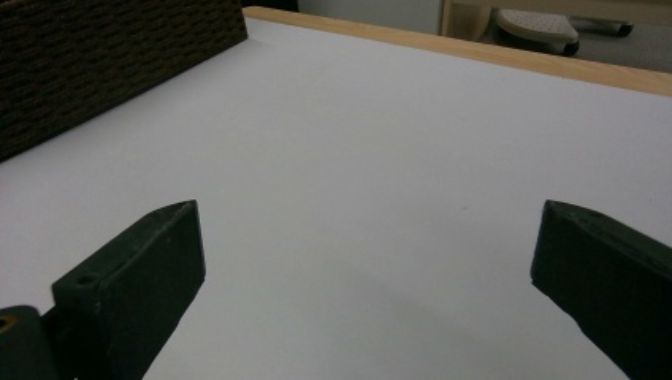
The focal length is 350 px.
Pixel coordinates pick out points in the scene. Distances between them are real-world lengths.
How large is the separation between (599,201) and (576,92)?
0.151 m

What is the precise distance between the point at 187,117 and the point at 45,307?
0.220 meters

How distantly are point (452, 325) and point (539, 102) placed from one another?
0.249 metres

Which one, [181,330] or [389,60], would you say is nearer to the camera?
[181,330]

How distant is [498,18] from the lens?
170.1cm

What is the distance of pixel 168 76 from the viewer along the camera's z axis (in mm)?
446

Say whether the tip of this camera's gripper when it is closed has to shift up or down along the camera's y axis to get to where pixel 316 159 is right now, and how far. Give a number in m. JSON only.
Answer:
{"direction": "up", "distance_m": 0.033}

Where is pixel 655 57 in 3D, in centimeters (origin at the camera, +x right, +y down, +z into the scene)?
(137.0, -56.6, 147.0)

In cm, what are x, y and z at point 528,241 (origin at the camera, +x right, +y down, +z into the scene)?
(12.4, 3.3, 22.1)

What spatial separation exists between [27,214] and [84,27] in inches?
7.98

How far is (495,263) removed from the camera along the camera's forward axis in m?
0.213

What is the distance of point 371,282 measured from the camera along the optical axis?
21.3cm

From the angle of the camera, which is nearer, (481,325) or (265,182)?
(481,325)

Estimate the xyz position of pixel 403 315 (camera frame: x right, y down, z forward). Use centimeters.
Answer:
(3.9, 7.2, 19.6)

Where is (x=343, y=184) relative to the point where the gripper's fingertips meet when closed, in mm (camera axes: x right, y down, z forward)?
(-3, -11, 165)

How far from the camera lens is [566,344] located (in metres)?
0.175

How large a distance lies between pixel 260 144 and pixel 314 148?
0.176 feet

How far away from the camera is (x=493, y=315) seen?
0.623ft

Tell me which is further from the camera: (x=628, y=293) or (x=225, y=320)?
(x=225, y=320)

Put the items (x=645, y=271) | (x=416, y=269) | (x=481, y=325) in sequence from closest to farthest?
(x=645, y=271) < (x=481, y=325) < (x=416, y=269)

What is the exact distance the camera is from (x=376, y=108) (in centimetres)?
35.0

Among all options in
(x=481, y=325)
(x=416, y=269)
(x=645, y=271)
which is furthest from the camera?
(x=416, y=269)

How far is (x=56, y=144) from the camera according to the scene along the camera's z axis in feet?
1.194

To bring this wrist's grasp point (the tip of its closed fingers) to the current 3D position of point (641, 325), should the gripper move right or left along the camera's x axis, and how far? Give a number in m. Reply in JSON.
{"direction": "right", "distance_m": 0.051}

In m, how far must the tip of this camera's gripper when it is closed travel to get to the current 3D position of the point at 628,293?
0.068

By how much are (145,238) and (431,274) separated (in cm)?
17.7

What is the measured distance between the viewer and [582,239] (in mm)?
77
